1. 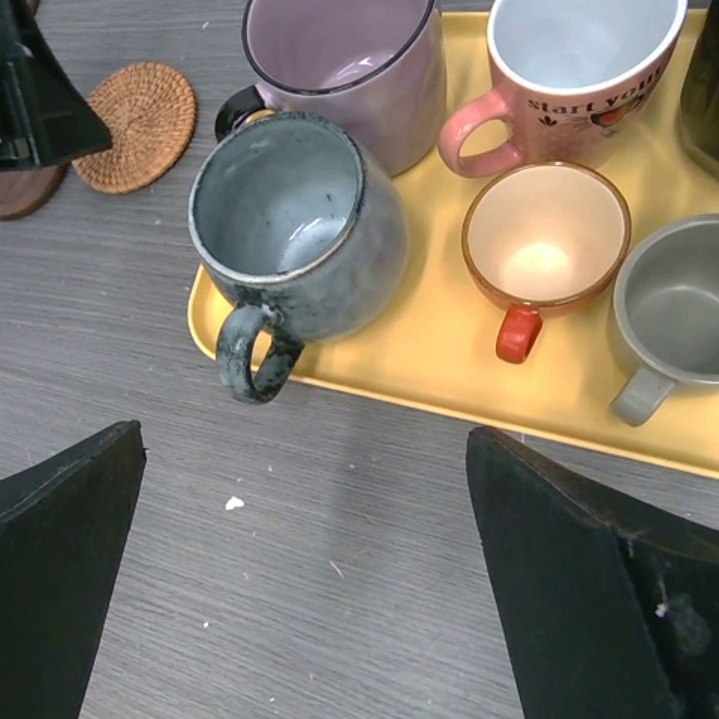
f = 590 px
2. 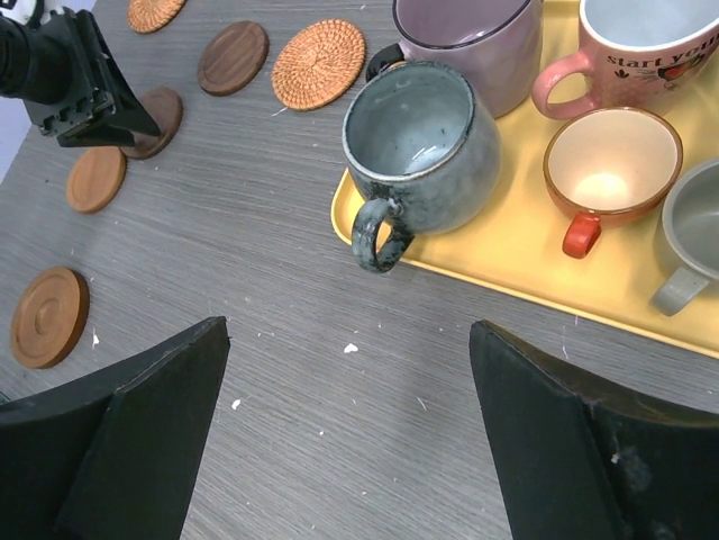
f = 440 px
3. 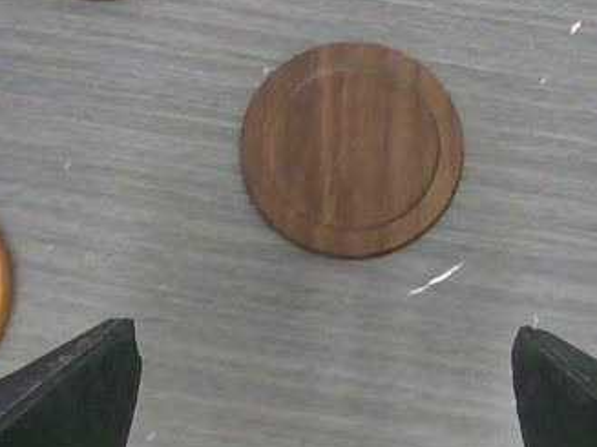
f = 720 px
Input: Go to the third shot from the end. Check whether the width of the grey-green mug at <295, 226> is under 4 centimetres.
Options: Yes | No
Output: No
